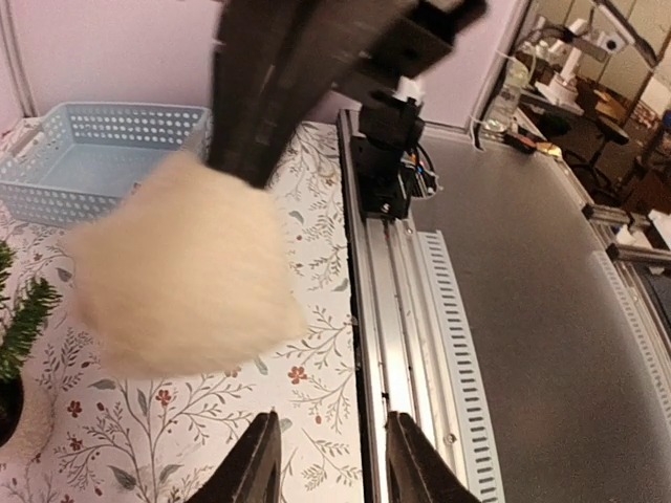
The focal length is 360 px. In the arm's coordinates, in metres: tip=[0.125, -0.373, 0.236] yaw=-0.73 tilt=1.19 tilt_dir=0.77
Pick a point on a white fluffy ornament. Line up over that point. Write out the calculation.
White fluffy ornament: at (182, 280)
Going straight down, the gripper lands at: (290, 483)
Error right in the picture ≈ -0.034 m
Error up in the picture ≈ 0.006 m
Picture right, in the arm's axes = (cos(yaw), sin(yaw)) = (cos(-0.73), sin(-0.73)) = (0.745, -0.667)
Picture up, in the arm's axes = (-sin(yaw), cos(yaw)) = (0.667, 0.745)
Move = error right × picture right + error up × picture up = -0.034 × (0.745, -0.667) + 0.006 × (0.667, 0.745) = (-0.021, 0.027) m
Target = tip + move = (0.125, -0.373) + (-0.021, 0.027) = (0.104, -0.346) m
Length of the move = √((-0.021)² + 0.027²) = 0.034 m
Already lined up (within 0.02 m)? 0.034 ≥ 0.02, so no
